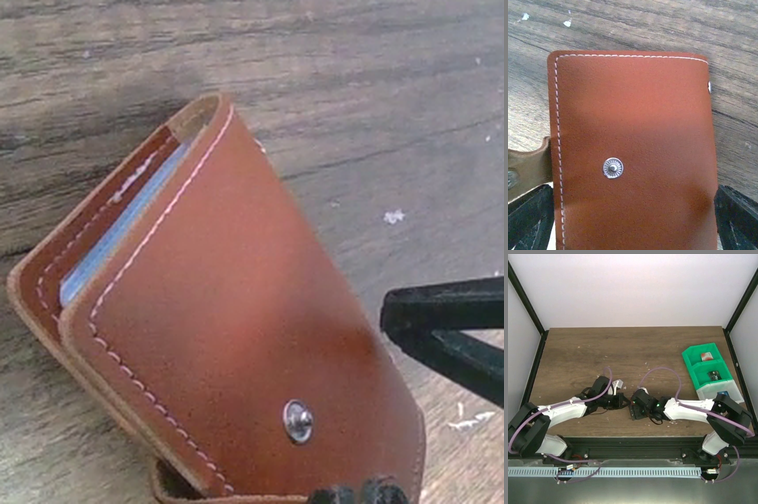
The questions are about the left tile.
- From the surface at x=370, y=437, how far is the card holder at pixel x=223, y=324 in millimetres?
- About 55 mm
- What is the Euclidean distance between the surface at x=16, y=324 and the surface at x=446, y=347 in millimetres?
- About 102 mm
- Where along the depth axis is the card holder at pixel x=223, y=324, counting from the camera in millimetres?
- About 126 mm
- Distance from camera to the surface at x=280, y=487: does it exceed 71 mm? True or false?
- True
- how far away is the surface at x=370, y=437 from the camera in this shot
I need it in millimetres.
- About 158 mm
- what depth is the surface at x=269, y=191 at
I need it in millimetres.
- About 149 mm
